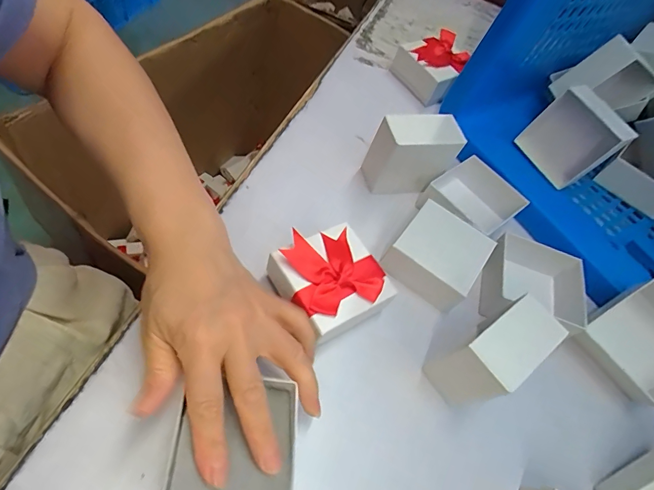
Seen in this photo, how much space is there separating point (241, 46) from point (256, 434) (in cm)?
108.7

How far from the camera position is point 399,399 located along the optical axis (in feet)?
0.941

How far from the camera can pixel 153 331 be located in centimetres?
22.2

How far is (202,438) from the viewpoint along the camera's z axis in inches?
7.97

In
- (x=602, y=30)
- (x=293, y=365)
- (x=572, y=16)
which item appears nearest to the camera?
(x=293, y=365)

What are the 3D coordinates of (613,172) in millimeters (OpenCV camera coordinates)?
(290, -74, 428)

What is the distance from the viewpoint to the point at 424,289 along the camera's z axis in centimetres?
32.5

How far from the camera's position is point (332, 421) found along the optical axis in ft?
0.889

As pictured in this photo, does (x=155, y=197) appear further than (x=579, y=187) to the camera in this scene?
No

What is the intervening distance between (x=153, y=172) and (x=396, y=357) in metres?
0.218

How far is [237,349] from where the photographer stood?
22.1cm

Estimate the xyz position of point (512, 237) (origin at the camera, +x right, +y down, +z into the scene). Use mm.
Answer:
(158, -7, 355)

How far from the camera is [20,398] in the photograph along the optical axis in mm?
261

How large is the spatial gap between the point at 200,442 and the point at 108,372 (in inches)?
3.62

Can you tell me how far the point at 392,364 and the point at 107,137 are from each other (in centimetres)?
25.9

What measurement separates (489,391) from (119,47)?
0.344 m

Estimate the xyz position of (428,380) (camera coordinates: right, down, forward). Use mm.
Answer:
(74, 99, 297)

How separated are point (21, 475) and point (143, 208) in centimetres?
16.8

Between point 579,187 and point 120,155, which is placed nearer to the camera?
point 120,155

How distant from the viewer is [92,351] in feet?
1.016

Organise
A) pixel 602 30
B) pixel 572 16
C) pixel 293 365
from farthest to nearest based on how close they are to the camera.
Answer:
pixel 602 30 > pixel 572 16 > pixel 293 365

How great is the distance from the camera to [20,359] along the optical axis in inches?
10.47

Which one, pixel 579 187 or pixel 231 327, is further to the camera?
pixel 579 187
